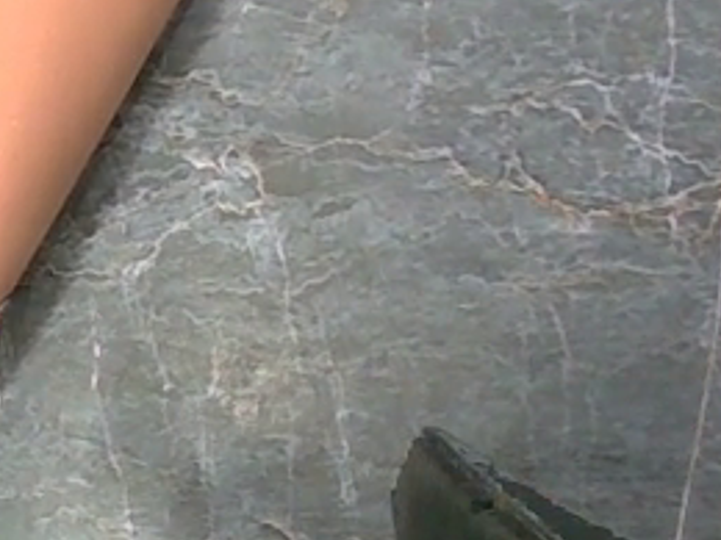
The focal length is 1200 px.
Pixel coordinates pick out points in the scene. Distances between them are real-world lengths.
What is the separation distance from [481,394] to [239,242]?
0.136 ft

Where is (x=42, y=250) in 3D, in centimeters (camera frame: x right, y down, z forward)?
(-5.1, -0.3, 18.9)

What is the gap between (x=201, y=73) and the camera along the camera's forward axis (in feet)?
0.607

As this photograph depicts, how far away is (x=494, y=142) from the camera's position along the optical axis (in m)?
0.172

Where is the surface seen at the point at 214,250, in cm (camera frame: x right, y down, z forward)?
(-2.2, -0.3, 18.1)

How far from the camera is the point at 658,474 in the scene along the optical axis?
0.163m

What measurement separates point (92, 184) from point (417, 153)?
2.03 inches

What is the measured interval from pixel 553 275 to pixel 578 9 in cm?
3.6

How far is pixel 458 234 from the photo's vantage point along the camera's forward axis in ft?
0.565

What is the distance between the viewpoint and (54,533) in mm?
184

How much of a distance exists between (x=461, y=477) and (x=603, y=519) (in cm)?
4.2

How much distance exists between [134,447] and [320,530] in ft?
0.104

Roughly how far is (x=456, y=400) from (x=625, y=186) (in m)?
0.036

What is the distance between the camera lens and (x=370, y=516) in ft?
0.562

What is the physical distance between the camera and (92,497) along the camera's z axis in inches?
7.19

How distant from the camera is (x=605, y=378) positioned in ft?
0.543

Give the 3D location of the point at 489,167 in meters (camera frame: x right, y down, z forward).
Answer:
(0.017, -0.014, 0.172)

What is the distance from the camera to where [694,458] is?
16.2cm
